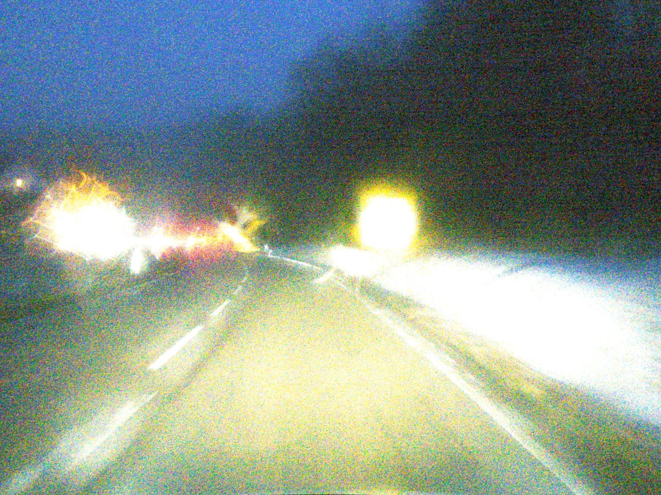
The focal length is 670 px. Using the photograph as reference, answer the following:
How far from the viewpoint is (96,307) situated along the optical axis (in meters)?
15.5

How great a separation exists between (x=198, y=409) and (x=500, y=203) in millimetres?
19899

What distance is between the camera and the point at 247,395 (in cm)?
667

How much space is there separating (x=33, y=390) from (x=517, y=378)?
5067 millimetres

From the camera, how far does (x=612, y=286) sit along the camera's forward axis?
1002cm

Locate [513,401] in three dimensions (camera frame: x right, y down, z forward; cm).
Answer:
(178, 142, 652)

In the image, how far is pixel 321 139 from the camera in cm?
2695

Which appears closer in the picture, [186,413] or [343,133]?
[186,413]

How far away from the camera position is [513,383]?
686 cm

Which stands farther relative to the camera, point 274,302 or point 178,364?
point 274,302

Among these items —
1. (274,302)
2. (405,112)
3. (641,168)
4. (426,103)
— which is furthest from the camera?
(426,103)

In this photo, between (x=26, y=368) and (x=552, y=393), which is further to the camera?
(x=26, y=368)

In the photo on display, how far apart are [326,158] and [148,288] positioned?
29.5 feet

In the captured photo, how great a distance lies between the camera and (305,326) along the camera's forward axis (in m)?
12.4

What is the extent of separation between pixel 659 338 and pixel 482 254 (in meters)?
13.2

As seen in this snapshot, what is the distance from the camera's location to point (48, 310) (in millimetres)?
14727

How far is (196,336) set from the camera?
429 inches

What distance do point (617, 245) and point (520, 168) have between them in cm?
813

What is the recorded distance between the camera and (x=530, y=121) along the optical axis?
21.8 meters

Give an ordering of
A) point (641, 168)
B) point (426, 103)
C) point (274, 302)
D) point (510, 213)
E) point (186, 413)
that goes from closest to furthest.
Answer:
point (186, 413), point (641, 168), point (274, 302), point (510, 213), point (426, 103)

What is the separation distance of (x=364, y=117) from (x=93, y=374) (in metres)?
20.5

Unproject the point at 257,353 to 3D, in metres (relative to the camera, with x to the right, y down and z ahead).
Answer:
(-1.03, 1.41, 9.35)

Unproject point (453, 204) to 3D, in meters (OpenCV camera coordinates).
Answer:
(5.02, -1.67, 27.28)
